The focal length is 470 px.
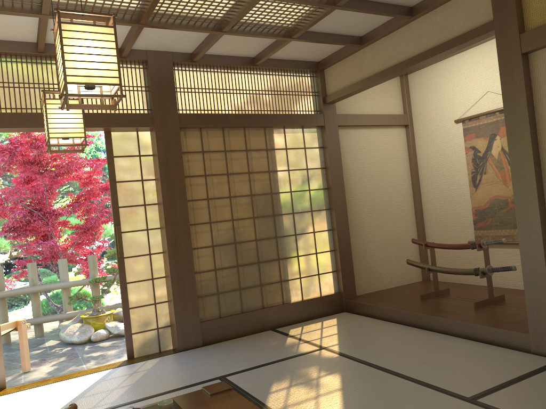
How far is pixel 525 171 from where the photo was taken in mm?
3489

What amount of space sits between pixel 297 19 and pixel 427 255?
11.9ft

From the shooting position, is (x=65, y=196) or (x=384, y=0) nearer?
(x=384, y=0)

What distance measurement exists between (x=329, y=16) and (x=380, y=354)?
9.90ft

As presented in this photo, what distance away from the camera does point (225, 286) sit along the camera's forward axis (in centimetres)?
501

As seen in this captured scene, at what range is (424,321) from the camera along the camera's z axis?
4538 millimetres

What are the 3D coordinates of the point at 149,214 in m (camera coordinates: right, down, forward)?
(-1.25, 0.11, 4.78)

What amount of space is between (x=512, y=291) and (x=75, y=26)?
497cm

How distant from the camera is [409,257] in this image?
624cm

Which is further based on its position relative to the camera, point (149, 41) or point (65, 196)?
point (65, 196)

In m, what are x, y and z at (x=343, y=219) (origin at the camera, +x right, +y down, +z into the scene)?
(0.85, 0.18, 5.68)

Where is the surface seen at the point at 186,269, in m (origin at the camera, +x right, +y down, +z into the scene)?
(-0.86, 0.65, 4.72)

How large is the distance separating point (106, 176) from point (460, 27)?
27.9 ft

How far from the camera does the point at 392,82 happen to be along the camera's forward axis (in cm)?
629

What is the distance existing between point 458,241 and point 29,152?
5901mm

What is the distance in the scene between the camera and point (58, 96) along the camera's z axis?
4.35m

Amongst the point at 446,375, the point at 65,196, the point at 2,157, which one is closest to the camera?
the point at 446,375

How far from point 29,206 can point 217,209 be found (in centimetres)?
352

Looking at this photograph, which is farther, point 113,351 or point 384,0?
point 113,351

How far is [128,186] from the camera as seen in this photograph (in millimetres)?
4705

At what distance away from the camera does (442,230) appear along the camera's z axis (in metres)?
6.04

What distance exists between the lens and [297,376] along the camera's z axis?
360cm

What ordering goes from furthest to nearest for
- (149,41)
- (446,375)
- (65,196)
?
(65,196) → (149,41) → (446,375)
